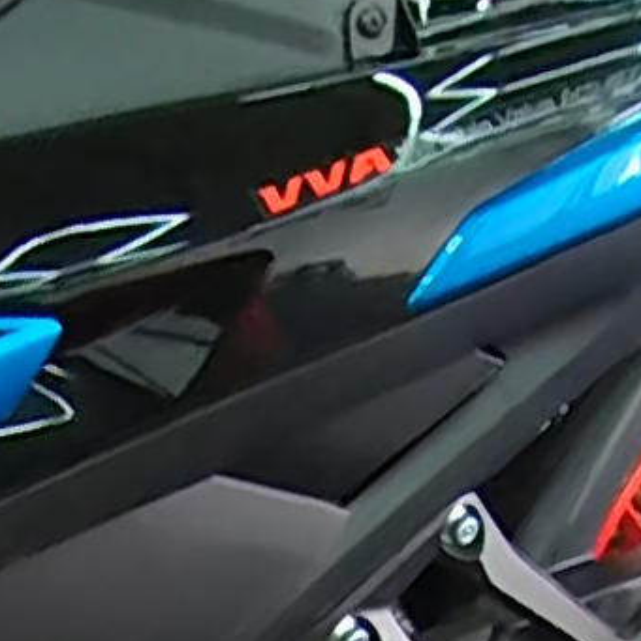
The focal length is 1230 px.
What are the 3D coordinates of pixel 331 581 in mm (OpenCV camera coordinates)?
(5, 112, 524)

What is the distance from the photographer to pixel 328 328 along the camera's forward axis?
26.67 inches

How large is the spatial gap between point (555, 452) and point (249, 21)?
343 mm

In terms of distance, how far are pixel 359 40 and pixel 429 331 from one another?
0.118 metres

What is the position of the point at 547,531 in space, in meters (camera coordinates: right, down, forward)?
(0.130, 0.120, 0.693)

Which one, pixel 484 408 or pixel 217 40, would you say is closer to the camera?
pixel 217 40

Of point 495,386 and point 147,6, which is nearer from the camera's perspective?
point 147,6

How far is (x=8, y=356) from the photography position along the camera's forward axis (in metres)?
0.387

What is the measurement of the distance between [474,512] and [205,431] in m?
0.129

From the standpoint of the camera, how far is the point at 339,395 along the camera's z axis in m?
0.504

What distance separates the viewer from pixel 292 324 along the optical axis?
68.6 centimetres

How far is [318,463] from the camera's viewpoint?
20.17 inches

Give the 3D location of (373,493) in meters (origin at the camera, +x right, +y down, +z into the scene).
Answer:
(0.022, 0.073, 0.516)

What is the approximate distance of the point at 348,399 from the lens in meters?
0.505

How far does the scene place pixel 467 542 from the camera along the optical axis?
1.775 feet

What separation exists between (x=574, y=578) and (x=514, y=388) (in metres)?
0.202

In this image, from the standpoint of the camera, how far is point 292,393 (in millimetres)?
505

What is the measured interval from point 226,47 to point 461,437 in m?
0.182

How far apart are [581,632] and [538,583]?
0.123ft

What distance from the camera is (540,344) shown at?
1.687 feet
